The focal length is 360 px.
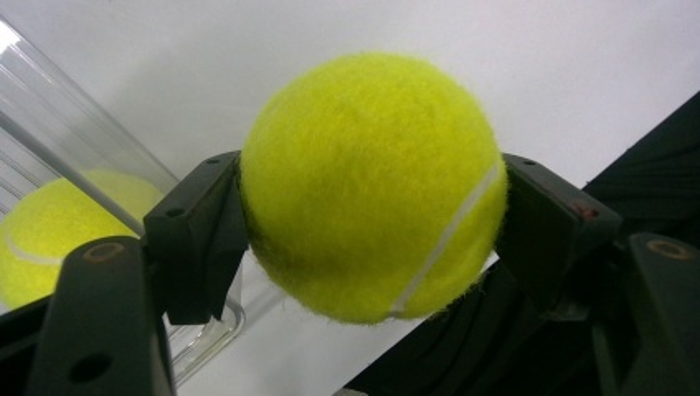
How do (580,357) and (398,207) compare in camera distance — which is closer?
(398,207)

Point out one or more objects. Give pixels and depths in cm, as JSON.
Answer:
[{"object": "yellow tennis ball", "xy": [373, 187], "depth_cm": 6.2}]

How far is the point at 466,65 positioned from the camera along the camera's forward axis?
0.207 m

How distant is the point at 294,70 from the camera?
18.6 cm

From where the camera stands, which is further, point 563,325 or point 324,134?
point 563,325

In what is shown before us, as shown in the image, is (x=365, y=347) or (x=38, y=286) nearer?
(x=38, y=286)

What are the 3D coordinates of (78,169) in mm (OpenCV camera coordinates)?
(-133, -14, 174)

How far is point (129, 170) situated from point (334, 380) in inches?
7.38

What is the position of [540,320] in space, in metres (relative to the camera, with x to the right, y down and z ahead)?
(0.179, 0.115, 0.335)

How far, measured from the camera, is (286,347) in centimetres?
23.4

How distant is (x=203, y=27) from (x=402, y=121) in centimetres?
15.0

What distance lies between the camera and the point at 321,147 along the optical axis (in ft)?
0.208

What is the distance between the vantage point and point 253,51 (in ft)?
0.586

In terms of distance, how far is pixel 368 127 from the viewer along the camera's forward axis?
6.2 centimetres

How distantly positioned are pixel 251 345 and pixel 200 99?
0.496ft

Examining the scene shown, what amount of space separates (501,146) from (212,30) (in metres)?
0.179

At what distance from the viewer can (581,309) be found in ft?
0.210

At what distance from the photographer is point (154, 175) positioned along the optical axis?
183 mm
